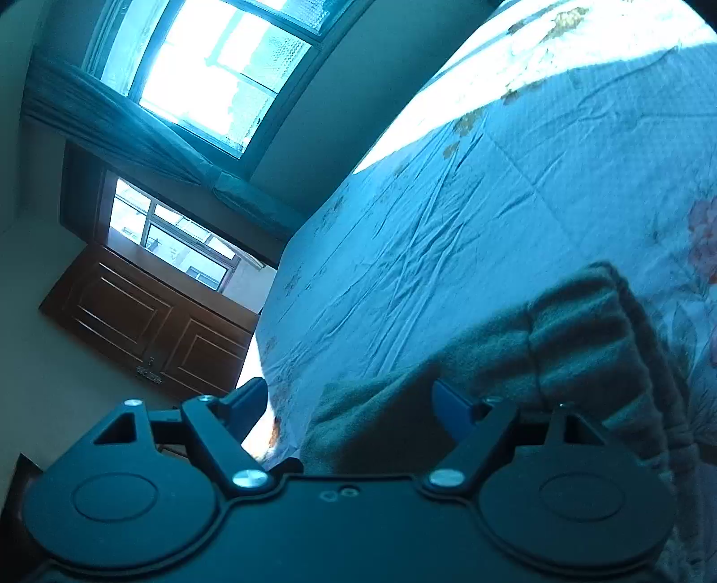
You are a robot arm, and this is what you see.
Is point (357,346) less than 100 centimeters away from where the picture was taken?
a: No
b: Yes
Answer:
b
Is the brown wooden door located at (148,328) less than 93 centimeters away from where the picture was taken?
a: Yes
b: No
Answer:
b
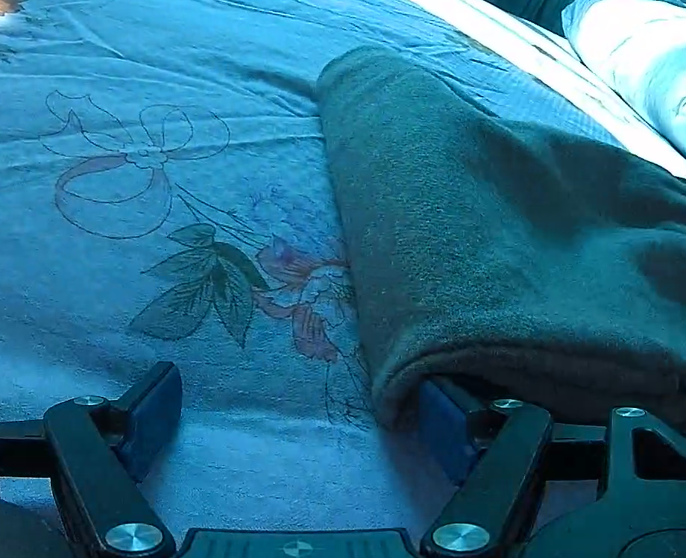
Is the grey pants located at (522,235) less than 9 centimeters away from where the picture was taken?
a: No
b: Yes
Answer:
a
Is the pale flowered sheet located at (37,174) less than 9 centimeters away from where the picture was taken?
a: No
b: Yes
Answer:
a
